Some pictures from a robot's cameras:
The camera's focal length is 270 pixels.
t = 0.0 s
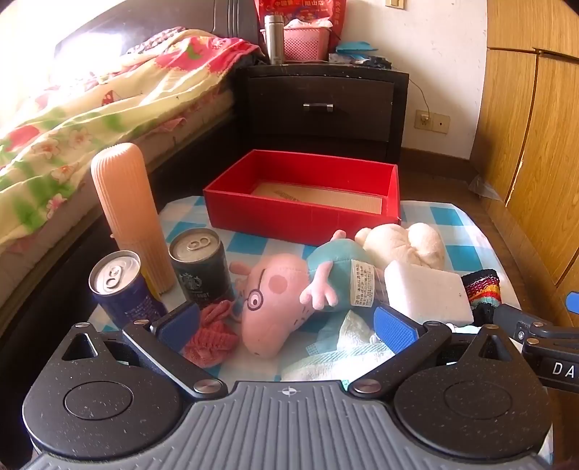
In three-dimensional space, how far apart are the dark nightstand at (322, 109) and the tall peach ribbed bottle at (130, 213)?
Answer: My estimate is 27.5 in.
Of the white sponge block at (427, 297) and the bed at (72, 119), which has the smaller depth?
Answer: The white sponge block.
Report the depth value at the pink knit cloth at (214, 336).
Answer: Around 9.4 in.
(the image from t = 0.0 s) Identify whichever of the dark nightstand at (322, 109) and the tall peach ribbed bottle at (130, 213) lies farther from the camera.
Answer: That's the dark nightstand.
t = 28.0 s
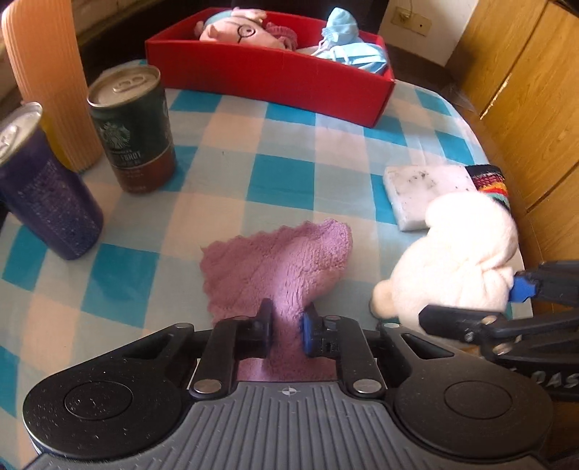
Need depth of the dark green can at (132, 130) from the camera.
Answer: About 5.8 in.
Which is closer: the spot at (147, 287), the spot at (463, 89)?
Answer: That would be the spot at (147, 287).
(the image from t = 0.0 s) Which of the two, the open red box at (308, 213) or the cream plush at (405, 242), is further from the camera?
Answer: That's the open red box.
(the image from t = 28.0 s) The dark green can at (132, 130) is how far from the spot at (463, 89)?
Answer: That's roughly 47.4 in.
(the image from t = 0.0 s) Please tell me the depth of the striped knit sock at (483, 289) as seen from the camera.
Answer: The striped knit sock at (483, 289) sits about 10.8 in away.
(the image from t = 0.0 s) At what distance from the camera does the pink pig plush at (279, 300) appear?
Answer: Depth: 9.8 in.
